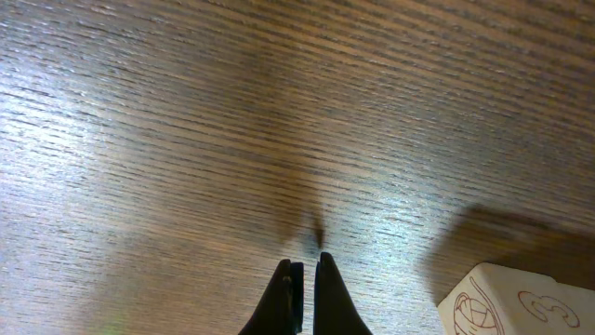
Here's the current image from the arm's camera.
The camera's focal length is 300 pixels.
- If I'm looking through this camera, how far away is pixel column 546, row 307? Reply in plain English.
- From the lens, pixel column 546, row 307 is about 93 mm away.
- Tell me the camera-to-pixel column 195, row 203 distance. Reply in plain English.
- Pixel column 195, row 203 has a depth from the camera of 91 mm.
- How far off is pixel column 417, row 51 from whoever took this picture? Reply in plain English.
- The distance from the camera to pixel column 417, row 51 is 67 mm.
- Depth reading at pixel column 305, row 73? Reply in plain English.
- Pixel column 305, row 73 lies at roughly 70 mm from the camera.
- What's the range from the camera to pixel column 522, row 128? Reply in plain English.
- Looking through the camera, pixel column 522, row 128 is about 76 mm away.
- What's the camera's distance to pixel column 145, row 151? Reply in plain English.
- From the lens, pixel column 145, row 151 is about 82 mm away.
